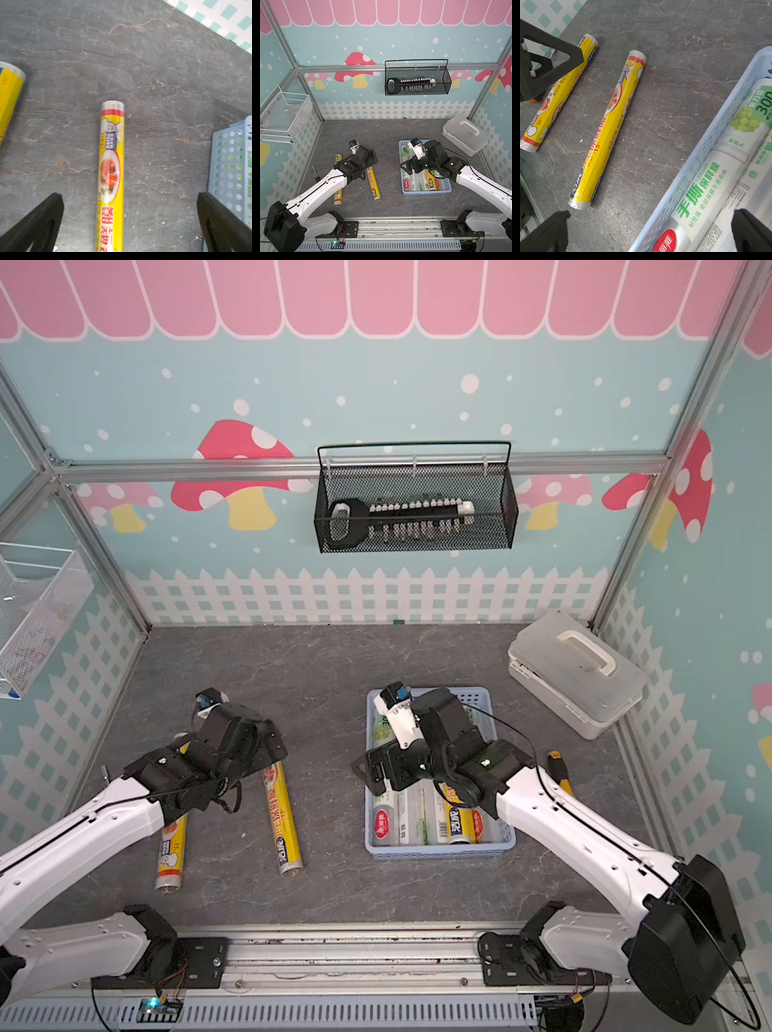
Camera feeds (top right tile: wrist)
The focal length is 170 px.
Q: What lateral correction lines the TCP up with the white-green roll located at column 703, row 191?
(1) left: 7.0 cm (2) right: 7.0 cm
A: 2
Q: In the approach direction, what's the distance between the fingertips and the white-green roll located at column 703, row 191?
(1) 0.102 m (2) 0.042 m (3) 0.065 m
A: 1
